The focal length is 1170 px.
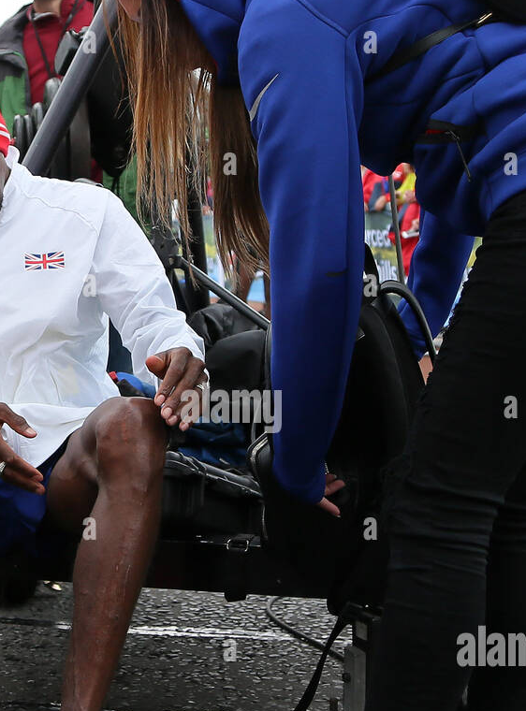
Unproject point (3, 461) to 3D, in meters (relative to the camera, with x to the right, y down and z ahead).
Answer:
(-0.52, 0.21, 2.31)

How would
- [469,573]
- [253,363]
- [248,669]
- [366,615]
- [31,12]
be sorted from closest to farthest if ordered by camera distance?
[469,573] → [366,615] → [253,363] → [248,669] → [31,12]

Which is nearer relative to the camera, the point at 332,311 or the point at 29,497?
the point at 332,311

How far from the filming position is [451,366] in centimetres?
181

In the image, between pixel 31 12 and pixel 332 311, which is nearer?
pixel 332 311

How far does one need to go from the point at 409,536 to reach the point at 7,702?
153cm

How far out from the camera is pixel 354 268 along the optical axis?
181 cm

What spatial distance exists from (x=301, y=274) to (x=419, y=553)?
0.47 m

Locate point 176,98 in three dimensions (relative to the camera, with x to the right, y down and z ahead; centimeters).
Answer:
(-15, -44, 206)

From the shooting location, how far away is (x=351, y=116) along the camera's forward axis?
179 centimetres

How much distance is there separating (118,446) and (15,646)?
145cm

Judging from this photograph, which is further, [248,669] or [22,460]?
[248,669]

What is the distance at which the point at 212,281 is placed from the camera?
3224 millimetres

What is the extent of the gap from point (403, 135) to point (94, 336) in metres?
1.07

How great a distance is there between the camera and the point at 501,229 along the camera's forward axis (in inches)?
70.9

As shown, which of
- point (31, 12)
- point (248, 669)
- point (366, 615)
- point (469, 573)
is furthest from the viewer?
point (31, 12)

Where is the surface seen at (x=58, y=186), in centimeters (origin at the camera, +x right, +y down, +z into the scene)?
(-49, -40, 279)

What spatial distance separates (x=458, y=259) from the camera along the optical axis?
2.32 metres

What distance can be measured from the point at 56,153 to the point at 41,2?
1.56 meters

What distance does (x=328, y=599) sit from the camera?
2192 mm

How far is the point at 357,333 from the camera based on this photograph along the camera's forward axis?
2050 mm

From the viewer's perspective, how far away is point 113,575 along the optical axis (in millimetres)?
2121

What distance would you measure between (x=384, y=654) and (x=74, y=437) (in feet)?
2.86
